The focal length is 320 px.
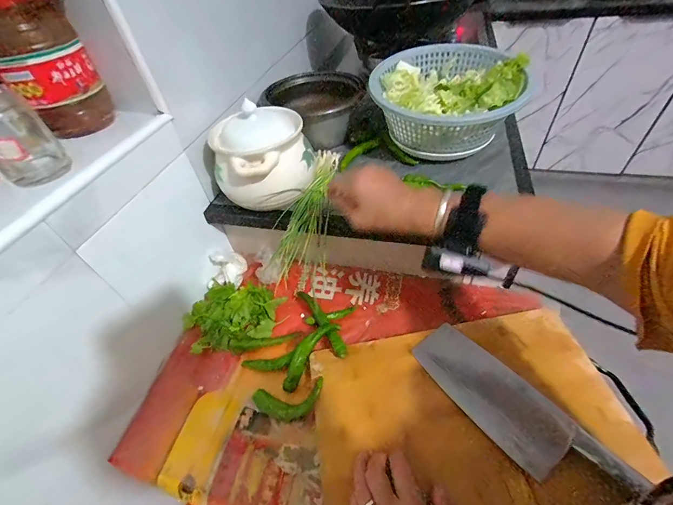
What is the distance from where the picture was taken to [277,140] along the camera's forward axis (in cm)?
52.2

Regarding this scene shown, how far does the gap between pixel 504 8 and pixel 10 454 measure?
7.713 ft

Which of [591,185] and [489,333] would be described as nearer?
[489,333]

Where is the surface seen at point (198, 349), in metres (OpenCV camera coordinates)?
(-0.226, 0.159, 0.518)

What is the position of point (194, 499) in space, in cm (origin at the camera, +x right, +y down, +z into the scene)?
(-18.2, 31.8, 40.5)

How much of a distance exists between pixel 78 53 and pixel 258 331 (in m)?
0.447

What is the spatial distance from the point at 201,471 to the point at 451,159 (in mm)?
633

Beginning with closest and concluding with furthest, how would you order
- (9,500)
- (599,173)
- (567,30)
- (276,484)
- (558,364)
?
(276,484), (558,364), (9,500), (567,30), (599,173)

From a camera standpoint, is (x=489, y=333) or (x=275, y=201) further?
(x=275, y=201)

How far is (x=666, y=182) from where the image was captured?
1.594m

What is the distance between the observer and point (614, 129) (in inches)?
59.66

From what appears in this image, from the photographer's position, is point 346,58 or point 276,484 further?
point 346,58

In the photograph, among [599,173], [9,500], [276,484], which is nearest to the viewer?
[276,484]

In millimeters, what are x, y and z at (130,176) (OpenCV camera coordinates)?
(-293, -108, 449)

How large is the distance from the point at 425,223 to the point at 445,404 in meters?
0.252

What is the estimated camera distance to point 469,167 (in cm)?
61.3

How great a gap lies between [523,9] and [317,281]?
1674 mm

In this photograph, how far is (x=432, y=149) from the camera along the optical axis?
22.63 inches

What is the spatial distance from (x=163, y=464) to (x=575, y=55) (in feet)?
6.322

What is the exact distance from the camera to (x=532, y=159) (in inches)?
67.39

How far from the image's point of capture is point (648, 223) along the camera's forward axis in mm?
264

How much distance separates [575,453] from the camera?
0.367 meters

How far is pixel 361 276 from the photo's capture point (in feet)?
2.012
